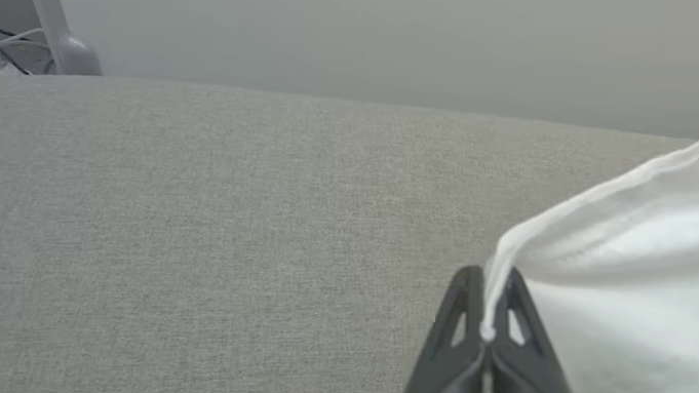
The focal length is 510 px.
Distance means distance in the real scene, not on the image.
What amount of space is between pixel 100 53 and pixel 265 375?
57.1 cm

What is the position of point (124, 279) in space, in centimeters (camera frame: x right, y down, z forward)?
(-12.0, 4.6, 30.1)

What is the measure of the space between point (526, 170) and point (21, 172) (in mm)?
345

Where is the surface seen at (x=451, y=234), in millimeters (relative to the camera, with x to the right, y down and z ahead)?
(68, 25, 334)

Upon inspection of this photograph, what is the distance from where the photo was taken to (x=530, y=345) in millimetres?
76

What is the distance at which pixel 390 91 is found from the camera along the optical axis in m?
0.695

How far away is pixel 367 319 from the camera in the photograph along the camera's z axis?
0.935ft

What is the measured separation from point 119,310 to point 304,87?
18.42 inches

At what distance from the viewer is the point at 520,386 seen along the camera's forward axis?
6.8 centimetres

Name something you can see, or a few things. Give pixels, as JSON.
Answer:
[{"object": "white sleeve hem", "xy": [622, 187]}]

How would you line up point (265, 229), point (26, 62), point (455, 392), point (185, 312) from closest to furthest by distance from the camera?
1. point (455, 392)
2. point (185, 312)
3. point (265, 229)
4. point (26, 62)

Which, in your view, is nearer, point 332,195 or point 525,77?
point 332,195

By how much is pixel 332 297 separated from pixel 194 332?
7.3 cm

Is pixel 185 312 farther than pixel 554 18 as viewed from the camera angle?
No

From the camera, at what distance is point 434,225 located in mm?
339

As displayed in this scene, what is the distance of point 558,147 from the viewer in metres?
0.429

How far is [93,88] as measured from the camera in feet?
1.450

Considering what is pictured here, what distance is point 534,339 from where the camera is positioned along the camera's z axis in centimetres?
7.7
